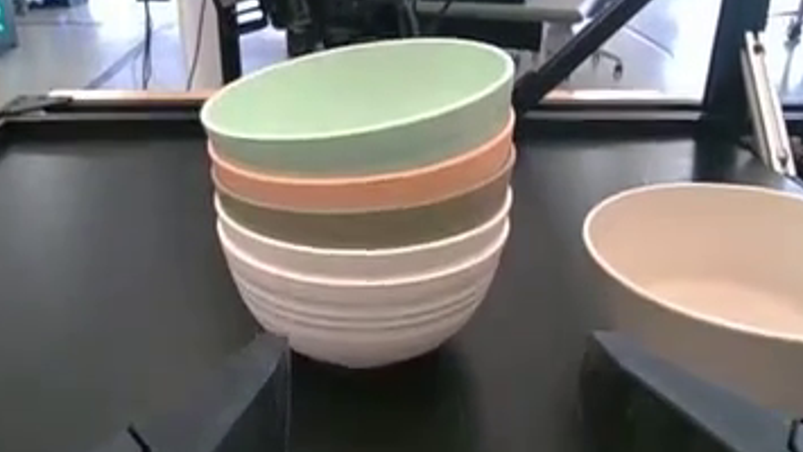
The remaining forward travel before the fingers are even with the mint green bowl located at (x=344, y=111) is 33.0 cm.
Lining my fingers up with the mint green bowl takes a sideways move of 2.7 cm to the left.
